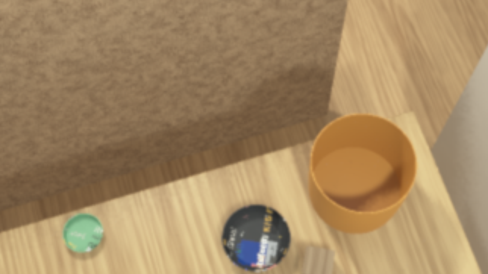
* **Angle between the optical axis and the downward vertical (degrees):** 22 deg
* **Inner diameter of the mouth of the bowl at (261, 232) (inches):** 3.9 inches
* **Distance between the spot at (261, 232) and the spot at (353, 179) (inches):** 6.6 inches
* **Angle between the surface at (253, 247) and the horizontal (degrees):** 0 deg
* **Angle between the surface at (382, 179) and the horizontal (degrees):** 0 deg
